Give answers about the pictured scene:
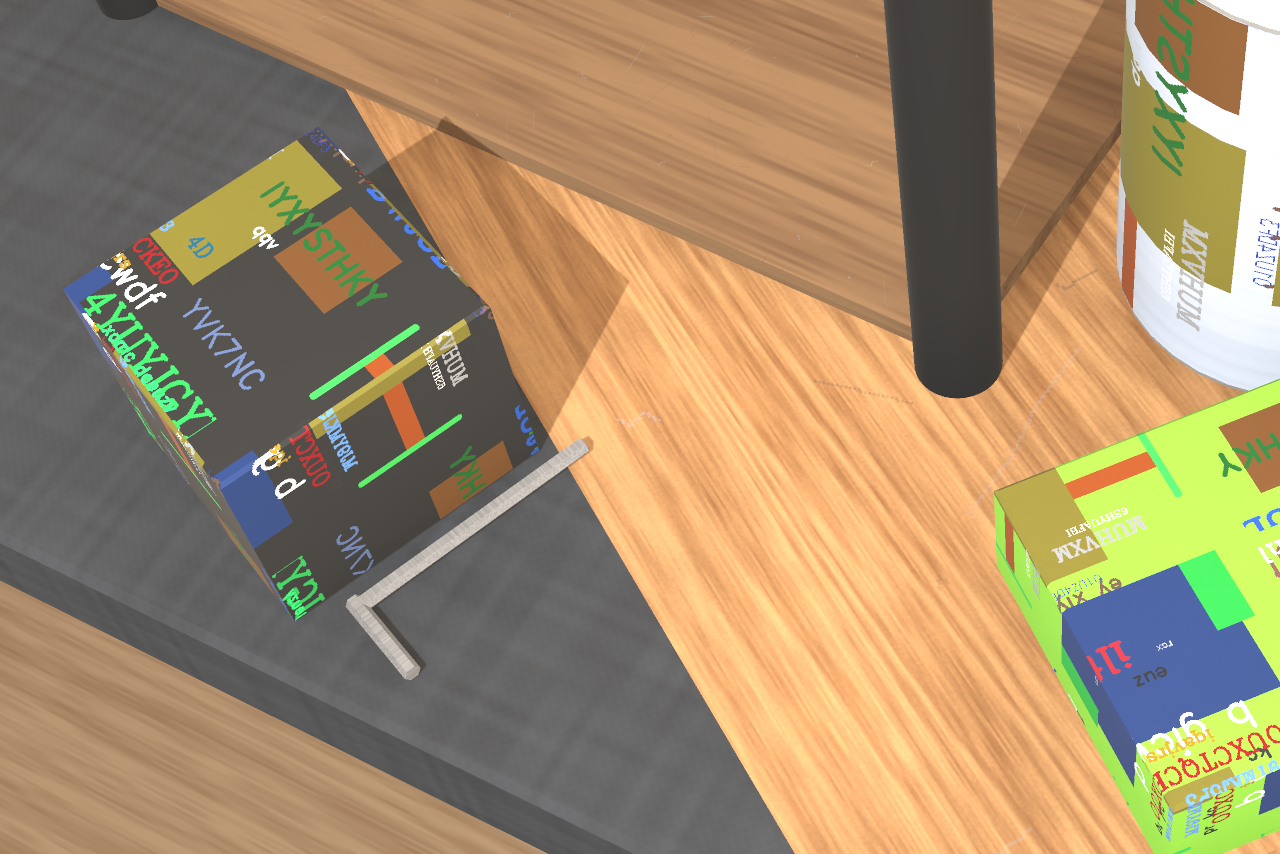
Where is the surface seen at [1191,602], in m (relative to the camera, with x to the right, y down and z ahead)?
(0.097, 0.031, 0.393)

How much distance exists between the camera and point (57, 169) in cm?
53.6

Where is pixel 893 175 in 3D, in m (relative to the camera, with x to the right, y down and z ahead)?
(0.056, -0.055, 0.488)

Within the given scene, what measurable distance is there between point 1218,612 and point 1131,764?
3.1 cm

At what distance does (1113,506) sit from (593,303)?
0.133 metres

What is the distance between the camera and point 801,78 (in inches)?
20.02

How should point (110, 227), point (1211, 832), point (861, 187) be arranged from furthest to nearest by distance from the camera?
point (110, 227)
point (861, 187)
point (1211, 832)

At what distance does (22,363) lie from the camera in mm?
503

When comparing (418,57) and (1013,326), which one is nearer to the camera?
(1013,326)

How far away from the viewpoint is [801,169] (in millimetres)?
493

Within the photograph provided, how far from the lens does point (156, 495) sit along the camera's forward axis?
1.563 feet

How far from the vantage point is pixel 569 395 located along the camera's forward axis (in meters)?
0.474

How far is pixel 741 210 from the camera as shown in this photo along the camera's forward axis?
0.489 metres

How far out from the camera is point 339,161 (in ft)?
1.486

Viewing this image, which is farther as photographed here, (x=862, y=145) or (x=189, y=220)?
(x=862, y=145)

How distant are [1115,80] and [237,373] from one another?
0.206 meters

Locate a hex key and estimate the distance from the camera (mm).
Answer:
(441, 549), 454 mm

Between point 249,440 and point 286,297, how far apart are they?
0.034m
